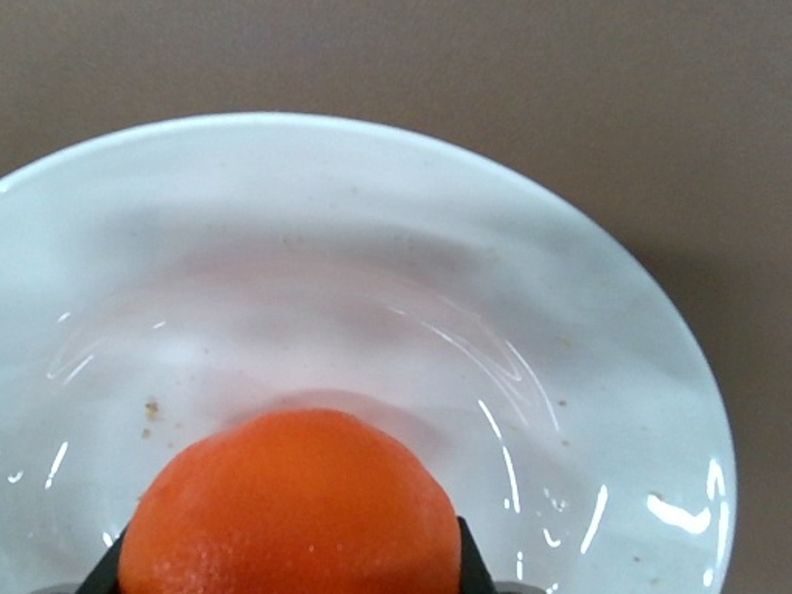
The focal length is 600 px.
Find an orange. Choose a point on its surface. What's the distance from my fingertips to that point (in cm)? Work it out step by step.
Where the fingertips would meet: at (297, 541), depth ≈ 16.4 cm
Orange: at (292, 531), depth ≈ 11.2 cm
Forward = object depth − fingertip depth = 11.2 − 16.4 = -5.2 cm
Right of the fingertips ≈ 0.2 cm
Down from the fingertips ≈ -2.2 cm
Straight-line distance = √(forward² + right² + down²) = √((-5.2)² + 0.2² + (-2.2)²) = 5.6 cm
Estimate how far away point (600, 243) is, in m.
0.14
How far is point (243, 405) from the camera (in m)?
0.16
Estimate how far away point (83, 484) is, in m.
0.17
